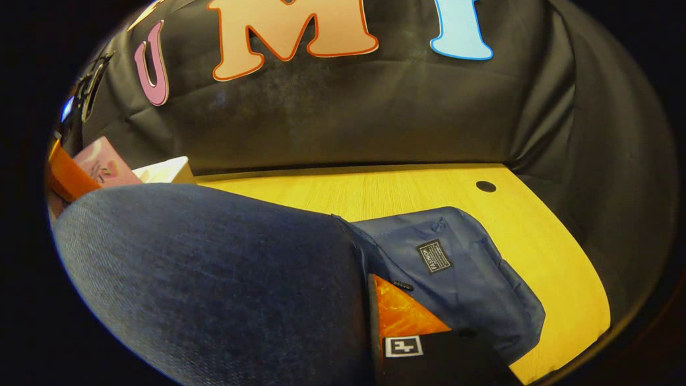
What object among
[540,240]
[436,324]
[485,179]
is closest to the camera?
[436,324]

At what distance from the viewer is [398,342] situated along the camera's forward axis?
0.210 feet

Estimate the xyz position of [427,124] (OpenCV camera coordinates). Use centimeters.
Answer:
(20.0, -18.9, 46.0)

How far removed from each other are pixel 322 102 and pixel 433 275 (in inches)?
16.72

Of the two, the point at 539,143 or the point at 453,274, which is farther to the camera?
the point at 539,143

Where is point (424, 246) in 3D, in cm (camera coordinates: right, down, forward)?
(11.4, 8.7, 27.8)

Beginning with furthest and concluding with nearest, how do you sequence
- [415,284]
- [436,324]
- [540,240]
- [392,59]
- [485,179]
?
[485,179] → [392,59] → [540,240] → [415,284] → [436,324]

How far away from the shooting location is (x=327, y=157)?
51.9 cm

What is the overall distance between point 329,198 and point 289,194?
0.319ft

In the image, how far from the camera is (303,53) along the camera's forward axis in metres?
0.34

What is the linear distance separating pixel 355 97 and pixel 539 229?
0.51m

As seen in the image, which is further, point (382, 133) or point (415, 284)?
point (382, 133)

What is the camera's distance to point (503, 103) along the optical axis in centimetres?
40.1

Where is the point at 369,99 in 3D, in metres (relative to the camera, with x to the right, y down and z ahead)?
(0.053, -0.233, 0.422)

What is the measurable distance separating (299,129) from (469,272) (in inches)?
18.08

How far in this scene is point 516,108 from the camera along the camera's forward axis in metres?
0.40

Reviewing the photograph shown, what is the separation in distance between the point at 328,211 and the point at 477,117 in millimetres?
458

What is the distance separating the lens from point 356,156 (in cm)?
51.6

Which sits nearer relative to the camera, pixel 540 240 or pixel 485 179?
pixel 540 240

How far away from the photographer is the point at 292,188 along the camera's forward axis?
504mm

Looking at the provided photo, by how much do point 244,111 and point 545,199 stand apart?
3.182 ft

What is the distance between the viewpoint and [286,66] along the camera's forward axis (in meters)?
0.36

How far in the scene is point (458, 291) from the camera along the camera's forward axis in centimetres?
20.6
